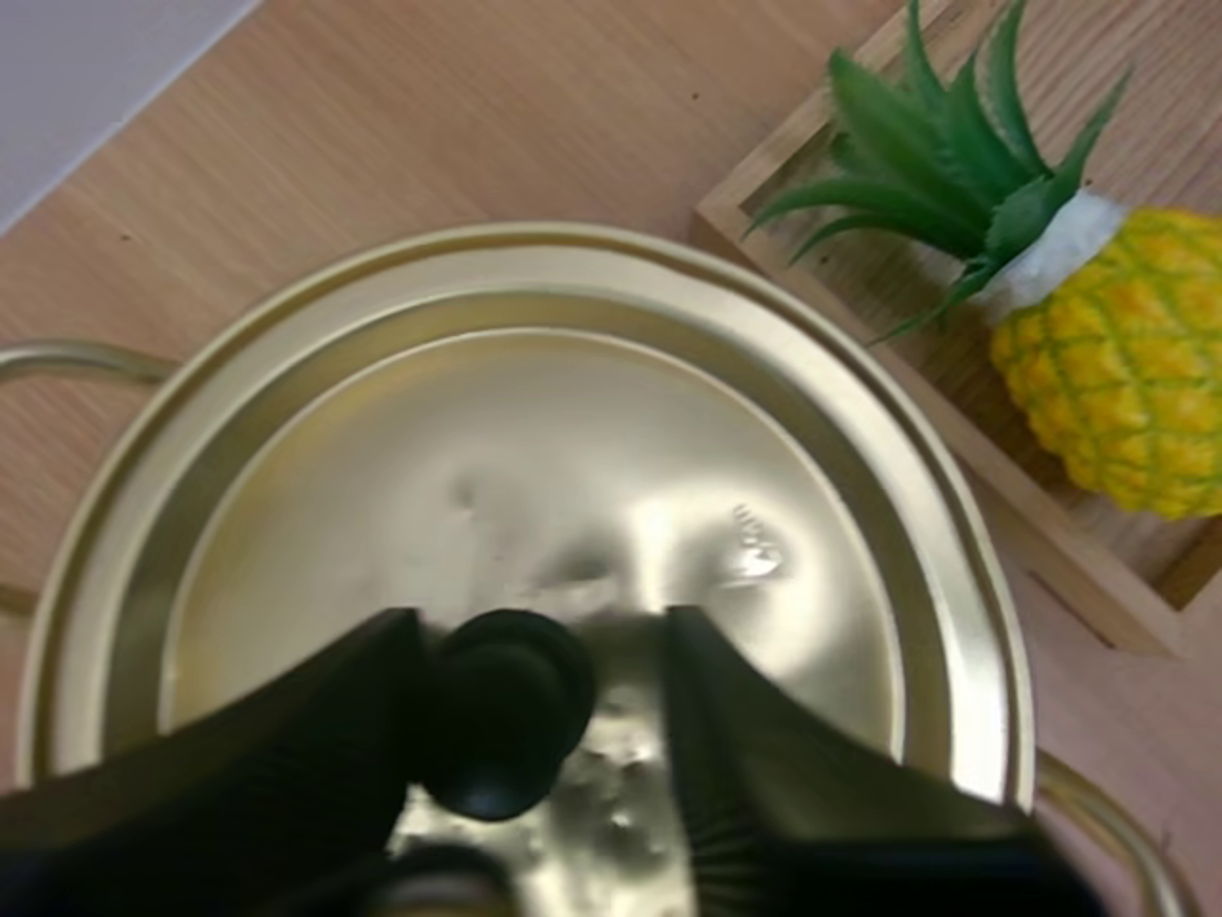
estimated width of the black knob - 2.4 cm
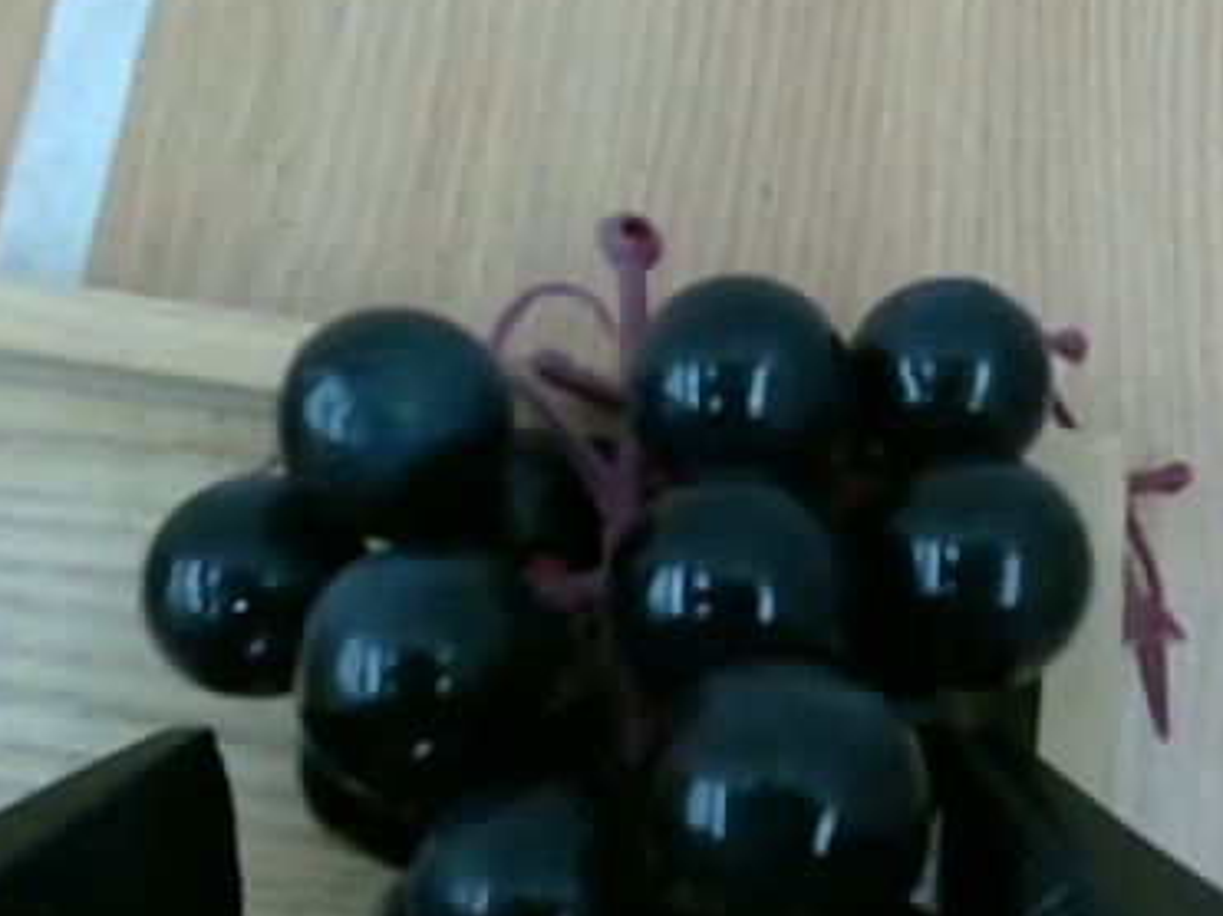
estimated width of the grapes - 1.8 cm
